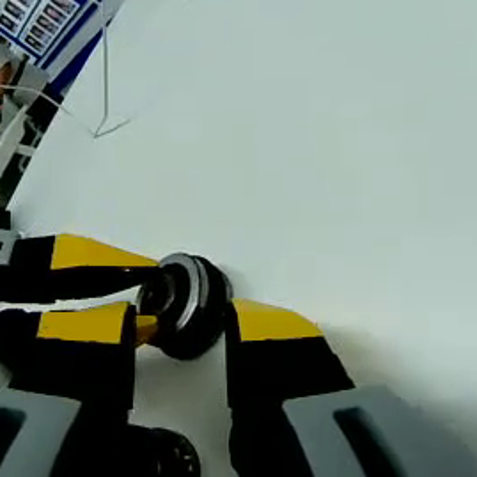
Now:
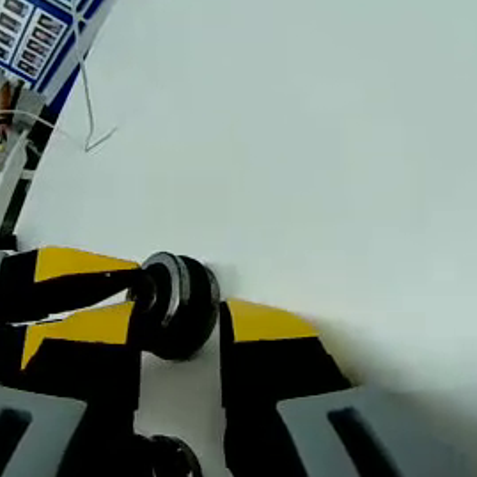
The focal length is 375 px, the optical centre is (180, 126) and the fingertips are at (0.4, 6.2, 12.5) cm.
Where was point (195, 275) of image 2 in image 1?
[212, 278]
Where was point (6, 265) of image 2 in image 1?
[19, 247]
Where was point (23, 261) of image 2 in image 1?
[39, 246]
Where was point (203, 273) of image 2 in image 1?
[218, 276]
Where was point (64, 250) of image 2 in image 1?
[81, 240]
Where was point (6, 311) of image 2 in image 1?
[9, 290]
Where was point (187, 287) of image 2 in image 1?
[206, 289]
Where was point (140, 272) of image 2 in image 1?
[158, 270]
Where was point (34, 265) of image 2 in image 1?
[51, 251]
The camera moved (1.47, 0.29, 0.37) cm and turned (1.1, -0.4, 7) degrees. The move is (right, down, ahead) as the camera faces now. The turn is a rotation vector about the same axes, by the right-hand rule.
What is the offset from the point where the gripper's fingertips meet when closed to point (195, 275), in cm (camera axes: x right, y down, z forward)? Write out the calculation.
In image 1: (212, 278)
Lens distortion: small
With the camera's turn undone = (212, 278) rotated by (-1.1, 0.4, -7) degrees = (234, 281)
Disparity in x = 234 - 195 = 39 px
Pixels from centre = 234 - 180 = 54 px
Depth = (focal length * move right - pixels from centre * move ahead) / disparity = (375 * 1.47 - 54 * 0.37) / 39 = (551.25 - 19.98) / 39 = 531.27 / 39 = 13.6 cm
Right of the camera ≈ 0.6 cm
Down from the camera ≈ 5.7 cm
Offset = (right, down, depth) - fingertips = (0.6, 5.7, 13.6) - (0.4, 6.2, 12.5) = (0.2, -0.5, 1.1) cm
Would closing now pinch that exact spot? maybe
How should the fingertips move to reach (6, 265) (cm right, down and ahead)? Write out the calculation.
In image 1: (19, 247)
Lens distortion: too large to triangulate
Depth ≈ 15.4 cm
Right of the camera ≈ -8.2 cm
Down from the camera ≈ 6.5 cm
Offset = (right, down, depth) - fingertips = (-8.2, 6.5, 15.4) - (0.4, 6.2, 12.5) = (-8.6, 0.3, 2.9) cm
Would closing now pinch that exact spot? no
